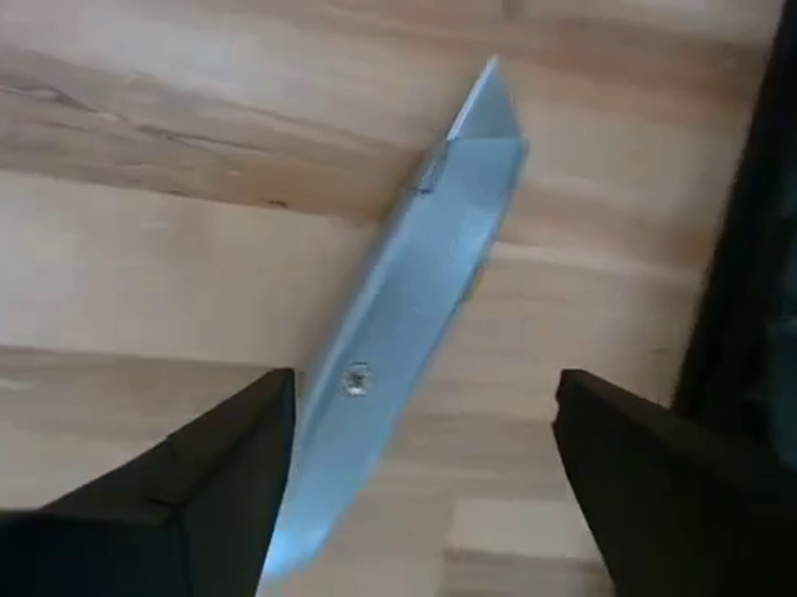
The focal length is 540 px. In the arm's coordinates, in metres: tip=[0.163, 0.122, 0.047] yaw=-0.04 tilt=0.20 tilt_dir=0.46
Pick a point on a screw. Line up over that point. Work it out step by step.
Screw: at (356, 375)
Spot straight below the gripper: (387, 324)
Error right in the picture ≈ -0.009 m
Error up in the picture ≈ -0.015 m
Picture right, in the arm's axes = (cos(yaw), sin(yaw)) = (cos(-0.04), sin(-0.04)) = (0.999, -0.040)
Picture up, in the arm's axes = (-sin(yaw), cos(yaw)) = (0.040, 0.999)
Move = error right * picture right + error up * picture up = -0.009 * (0.999, -0.040) + (-0.015) * (0.040, 0.999) = (-0.010, -0.015) m
Goal = tip + move = (0.163, 0.122) + (-0.010, -0.015) = (0.153, 0.107) m
Length of the move = sqrt((-0.010)^2 + (-0.015)^2) = 0.018 m
Lined up already (within 0.02 m)? 0.018 < 0.02, so yes
